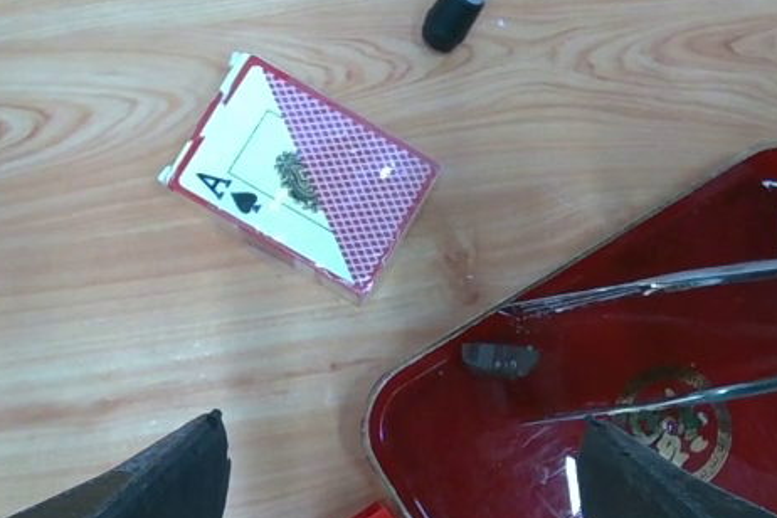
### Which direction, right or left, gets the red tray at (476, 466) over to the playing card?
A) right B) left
B)

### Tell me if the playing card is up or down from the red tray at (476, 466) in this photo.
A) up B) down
A)

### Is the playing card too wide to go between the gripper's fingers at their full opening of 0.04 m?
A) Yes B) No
A)

